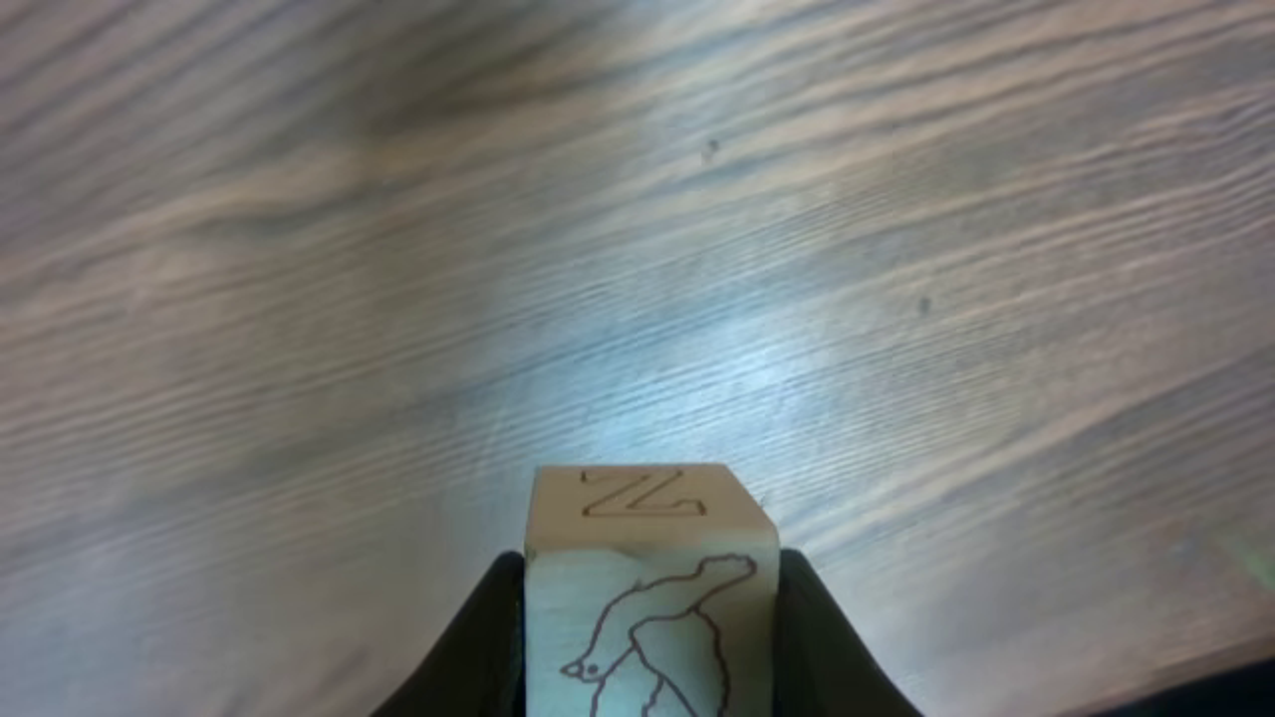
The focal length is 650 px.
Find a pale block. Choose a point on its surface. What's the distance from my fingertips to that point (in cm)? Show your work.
Where the fingertips would meet: pixel (633, 589), depth ≈ 9.5 cm
Pale block: pixel (652, 540), depth ≈ 8.4 cm
Forward = object depth - fingertip depth = 8.4 - 9.5 = -1.1 cm
Right of the fingertips ≈ 0.3 cm
Down from the fingertips ≈ -1.0 cm
Distance = √(forward² + right² + down²) = √((-1.1)² + 0.3² + (-1.0)²) = 1.5 cm
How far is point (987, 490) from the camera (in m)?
0.239
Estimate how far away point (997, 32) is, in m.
0.161
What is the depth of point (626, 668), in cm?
8.6
